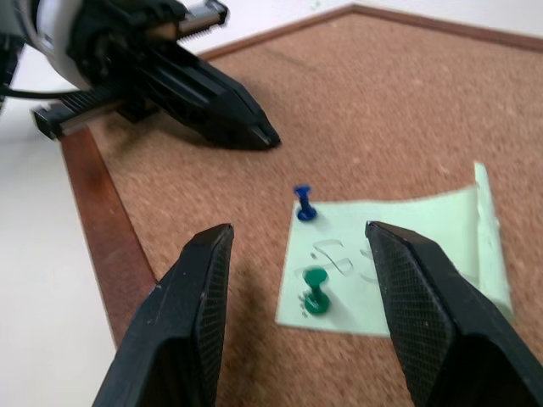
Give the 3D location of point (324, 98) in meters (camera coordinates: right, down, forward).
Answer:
(0.034, -0.061, 0.195)

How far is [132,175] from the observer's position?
0.163 meters

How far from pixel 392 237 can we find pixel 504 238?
47mm

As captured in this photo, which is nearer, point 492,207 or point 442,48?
point 492,207

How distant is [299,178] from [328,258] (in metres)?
0.045

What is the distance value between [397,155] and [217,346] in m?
0.112

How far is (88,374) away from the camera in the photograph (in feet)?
0.320

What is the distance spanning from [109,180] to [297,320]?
0.380ft

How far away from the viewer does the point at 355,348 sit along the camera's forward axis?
9.0cm

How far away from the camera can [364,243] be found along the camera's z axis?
0.374 ft

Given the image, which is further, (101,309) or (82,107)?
(82,107)

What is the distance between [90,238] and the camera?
0.436 feet

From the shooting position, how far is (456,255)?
105 millimetres

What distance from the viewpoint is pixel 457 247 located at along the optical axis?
10.8 centimetres

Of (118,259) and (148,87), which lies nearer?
(118,259)

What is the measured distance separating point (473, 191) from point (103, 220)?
149 mm

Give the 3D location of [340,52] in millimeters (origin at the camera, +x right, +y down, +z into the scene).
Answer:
(55, -113, 247)

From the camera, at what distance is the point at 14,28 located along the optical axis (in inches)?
6.82

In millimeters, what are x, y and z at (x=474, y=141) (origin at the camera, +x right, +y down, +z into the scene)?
(94, -28, 149)

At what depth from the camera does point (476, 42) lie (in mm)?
231

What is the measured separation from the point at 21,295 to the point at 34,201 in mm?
60

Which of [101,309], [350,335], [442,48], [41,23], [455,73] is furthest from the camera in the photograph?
[442,48]

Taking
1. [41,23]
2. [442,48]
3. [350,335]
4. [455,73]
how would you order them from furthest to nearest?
[442,48], [455,73], [41,23], [350,335]
